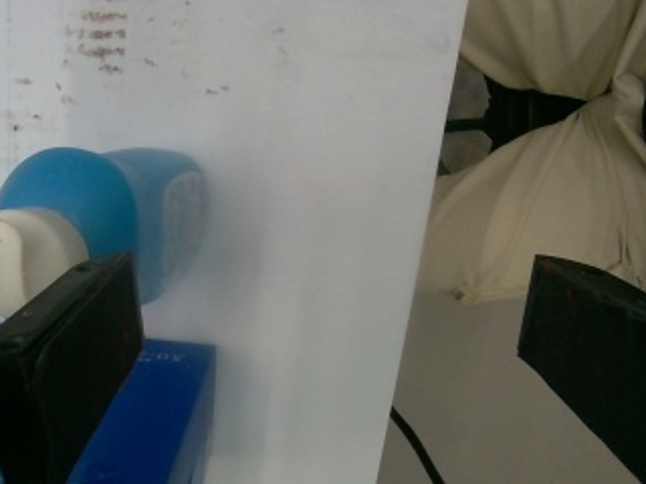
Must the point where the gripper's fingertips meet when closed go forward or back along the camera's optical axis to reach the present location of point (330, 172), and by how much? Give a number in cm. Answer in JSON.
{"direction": "forward", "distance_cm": 20.1}

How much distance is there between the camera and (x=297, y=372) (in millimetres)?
332

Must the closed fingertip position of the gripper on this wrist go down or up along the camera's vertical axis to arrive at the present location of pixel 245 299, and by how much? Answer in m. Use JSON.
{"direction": "down", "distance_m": 0.035}

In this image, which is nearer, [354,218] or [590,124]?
[354,218]

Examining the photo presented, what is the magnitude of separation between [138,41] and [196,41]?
0.039m

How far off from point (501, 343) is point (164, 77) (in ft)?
3.451

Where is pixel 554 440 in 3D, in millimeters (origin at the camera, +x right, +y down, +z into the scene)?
(590, 511, 1171)

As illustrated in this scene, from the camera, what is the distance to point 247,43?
0.968 feet

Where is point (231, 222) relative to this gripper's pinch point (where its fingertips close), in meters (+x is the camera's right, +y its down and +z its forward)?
(-0.066, -0.021, 0.196)

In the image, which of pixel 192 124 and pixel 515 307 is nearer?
pixel 192 124

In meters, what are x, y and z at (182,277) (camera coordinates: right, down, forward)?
(-0.102, 0.026, 0.310)

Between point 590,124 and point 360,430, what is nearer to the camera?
point 360,430

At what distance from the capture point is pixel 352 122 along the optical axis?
312 mm

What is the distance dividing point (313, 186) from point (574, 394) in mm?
244

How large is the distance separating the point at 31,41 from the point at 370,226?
0.866ft

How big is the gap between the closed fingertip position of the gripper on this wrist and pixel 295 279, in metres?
0.210

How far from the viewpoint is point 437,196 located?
0.458 metres

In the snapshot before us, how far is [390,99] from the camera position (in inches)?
12.32

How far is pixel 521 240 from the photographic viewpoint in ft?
1.460

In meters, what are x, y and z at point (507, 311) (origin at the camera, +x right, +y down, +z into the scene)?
(0.446, 0.170, 1.106)

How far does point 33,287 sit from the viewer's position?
10.6cm

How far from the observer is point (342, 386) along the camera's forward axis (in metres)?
0.338

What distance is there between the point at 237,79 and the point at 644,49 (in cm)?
35.8

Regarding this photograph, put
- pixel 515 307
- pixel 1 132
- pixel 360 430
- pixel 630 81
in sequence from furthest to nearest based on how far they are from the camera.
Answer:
1. pixel 515 307
2. pixel 630 81
3. pixel 360 430
4. pixel 1 132

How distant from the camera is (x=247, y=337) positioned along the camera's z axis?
323 mm

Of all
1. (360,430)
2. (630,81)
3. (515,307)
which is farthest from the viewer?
(515,307)

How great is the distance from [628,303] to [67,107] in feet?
1.057
